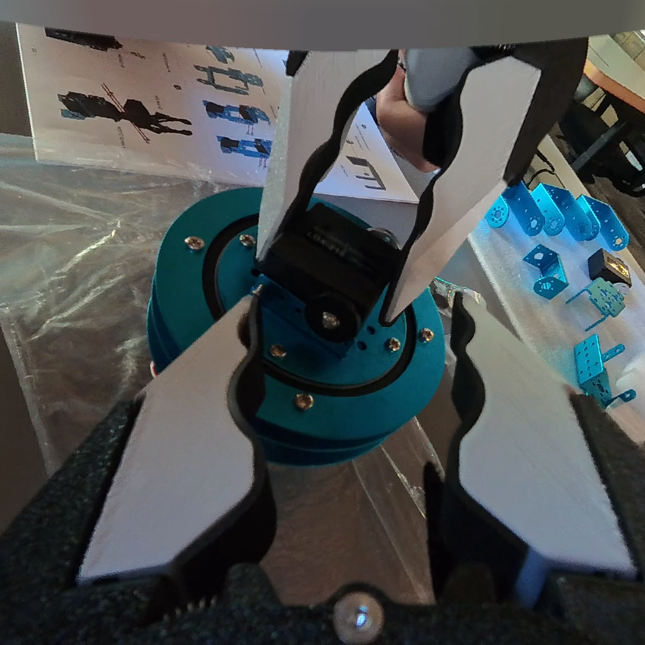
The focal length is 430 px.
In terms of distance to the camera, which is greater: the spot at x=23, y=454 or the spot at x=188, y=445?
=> the spot at x=23, y=454
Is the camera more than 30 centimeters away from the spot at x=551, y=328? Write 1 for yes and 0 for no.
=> 1
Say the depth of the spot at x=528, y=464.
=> 7.1 centimeters
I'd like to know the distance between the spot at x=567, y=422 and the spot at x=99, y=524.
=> 8.2 centimeters
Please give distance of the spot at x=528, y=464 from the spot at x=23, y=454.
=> 18.1 centimeters
